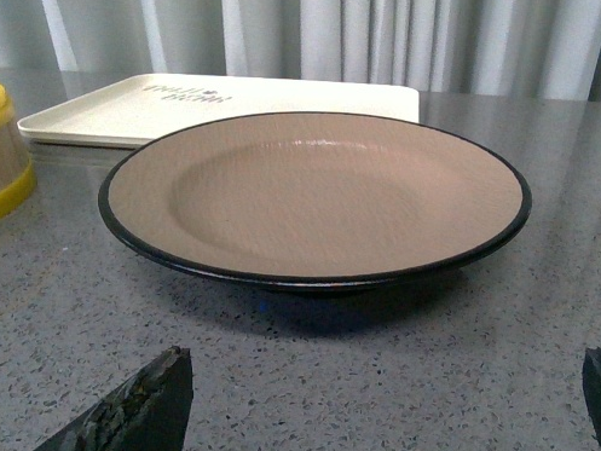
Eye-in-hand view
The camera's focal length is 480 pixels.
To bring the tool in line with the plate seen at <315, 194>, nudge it left.
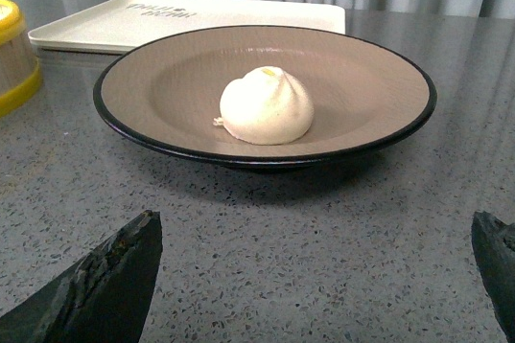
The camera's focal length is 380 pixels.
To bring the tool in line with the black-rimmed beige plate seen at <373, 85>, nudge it right.
